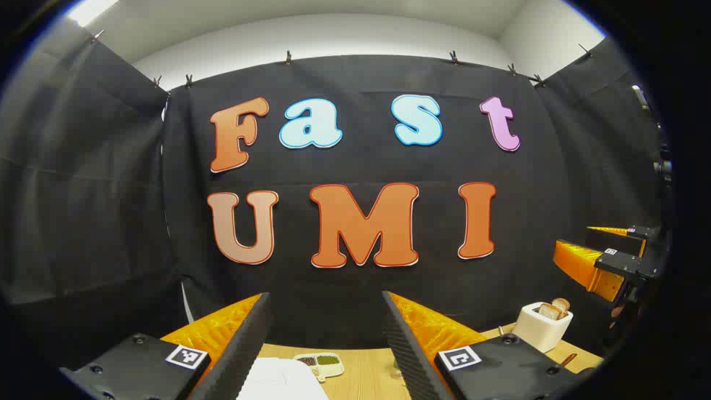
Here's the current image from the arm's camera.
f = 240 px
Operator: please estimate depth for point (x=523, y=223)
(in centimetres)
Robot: I'd estimate 65.5 cm.
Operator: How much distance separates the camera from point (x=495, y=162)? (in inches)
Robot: The depth is 28.2 in.
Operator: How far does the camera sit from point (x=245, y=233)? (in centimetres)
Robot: I'd say 79.9 cm.
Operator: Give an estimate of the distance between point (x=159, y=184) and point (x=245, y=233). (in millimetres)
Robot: It comes to 522 mm.
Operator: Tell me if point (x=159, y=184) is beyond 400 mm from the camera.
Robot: yep
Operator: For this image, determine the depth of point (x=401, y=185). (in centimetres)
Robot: Maybe 72.6 cm.
